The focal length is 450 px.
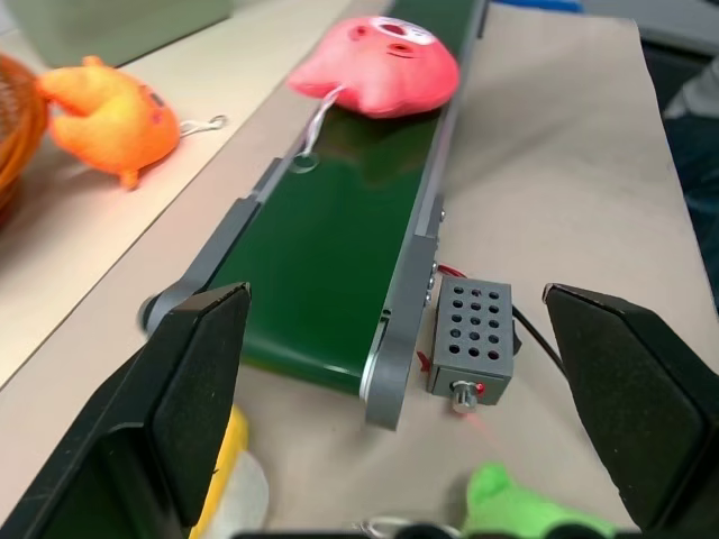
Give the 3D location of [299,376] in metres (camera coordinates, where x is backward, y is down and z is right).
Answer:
(-0.187, 0.044, -0.025)

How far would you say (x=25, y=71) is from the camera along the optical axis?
333mm

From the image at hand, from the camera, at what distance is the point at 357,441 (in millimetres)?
221

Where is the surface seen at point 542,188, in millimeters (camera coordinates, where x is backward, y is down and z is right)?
(-354, -67, 146)

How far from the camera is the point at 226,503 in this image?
0.621 feet

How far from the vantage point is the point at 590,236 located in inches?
12.58

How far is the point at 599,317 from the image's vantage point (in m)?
0.083

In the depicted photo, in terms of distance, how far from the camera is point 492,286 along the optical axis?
0.813 feet

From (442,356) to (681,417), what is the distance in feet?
0.535

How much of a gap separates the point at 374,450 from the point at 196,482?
0.161 m

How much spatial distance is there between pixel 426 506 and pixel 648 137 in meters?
0.392

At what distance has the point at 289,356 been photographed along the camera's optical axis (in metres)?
0.186

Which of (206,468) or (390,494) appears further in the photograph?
(390,494)

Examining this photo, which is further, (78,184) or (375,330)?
(78,184)

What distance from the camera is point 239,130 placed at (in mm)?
405

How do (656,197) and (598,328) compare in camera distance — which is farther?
(656,197)

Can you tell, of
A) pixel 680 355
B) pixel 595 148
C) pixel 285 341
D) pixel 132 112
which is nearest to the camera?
pixel 680 355

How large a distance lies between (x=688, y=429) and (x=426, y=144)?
0.241 meters

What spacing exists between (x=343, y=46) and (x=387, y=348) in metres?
0.199

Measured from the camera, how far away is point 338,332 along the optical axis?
190 mm

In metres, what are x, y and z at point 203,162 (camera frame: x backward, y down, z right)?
(-0.373, -0.092, -0.131)

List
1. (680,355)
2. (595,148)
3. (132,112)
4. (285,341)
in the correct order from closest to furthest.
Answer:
1. (680,355)
2. (285,341)
3. (132,112)
4. (595,148)

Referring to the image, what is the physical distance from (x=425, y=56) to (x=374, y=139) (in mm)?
64
